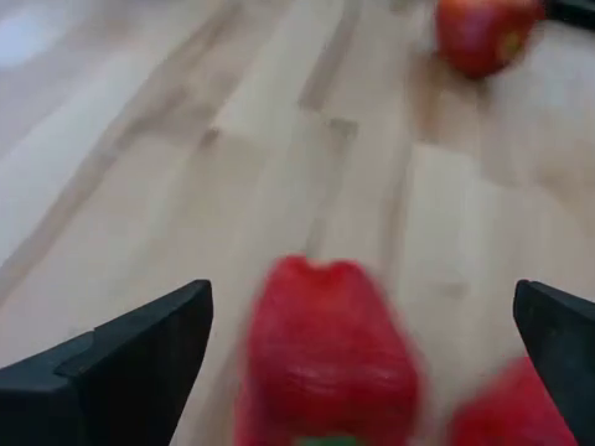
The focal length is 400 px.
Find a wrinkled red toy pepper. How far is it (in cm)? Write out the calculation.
Pixel: (330, 379)
Edges: (247, 351), (408, 351)
Span in the image = 408 - 247 = 161 px
Actual span ~ 5.0 cm
Distance = focal length * actual span / span in the image = 400 * 5.0 / 161 = 12.4 cm
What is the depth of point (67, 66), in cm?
26.7
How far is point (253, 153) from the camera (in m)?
0.247
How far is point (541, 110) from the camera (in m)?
0.332
